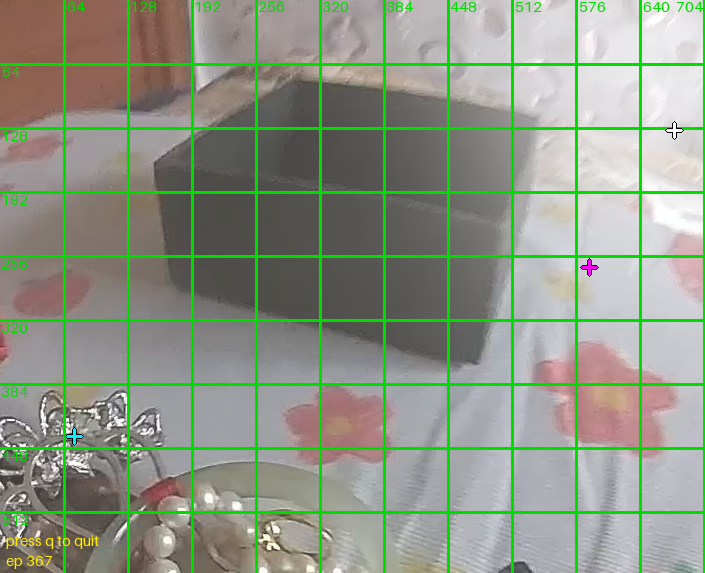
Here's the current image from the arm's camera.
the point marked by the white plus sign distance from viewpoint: 185.1 cm
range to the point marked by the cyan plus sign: 15.7 cm
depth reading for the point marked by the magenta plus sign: 28.9 cm
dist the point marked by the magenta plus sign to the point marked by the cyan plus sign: 23.2 cm
